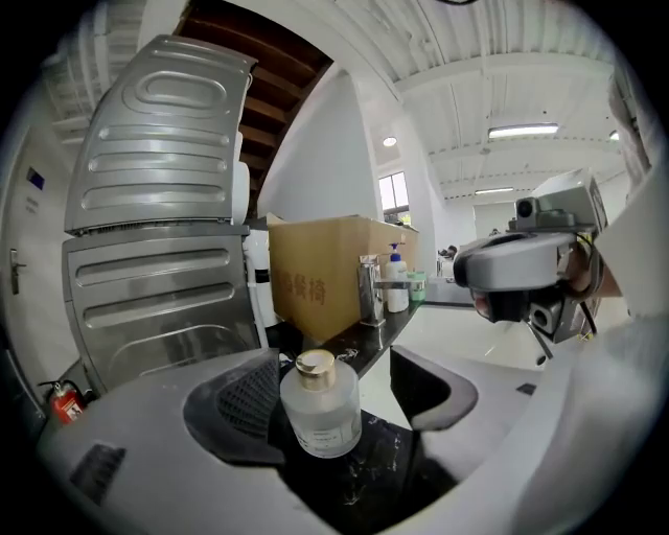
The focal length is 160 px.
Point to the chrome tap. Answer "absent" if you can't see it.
x=369, y=291
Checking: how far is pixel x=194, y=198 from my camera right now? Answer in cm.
31.6
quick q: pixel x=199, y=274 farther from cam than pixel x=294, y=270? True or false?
false
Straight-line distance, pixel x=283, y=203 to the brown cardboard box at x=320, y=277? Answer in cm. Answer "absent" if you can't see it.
144.6
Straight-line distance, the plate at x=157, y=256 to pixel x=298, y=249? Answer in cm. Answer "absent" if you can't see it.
absent
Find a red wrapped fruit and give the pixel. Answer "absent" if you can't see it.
absent
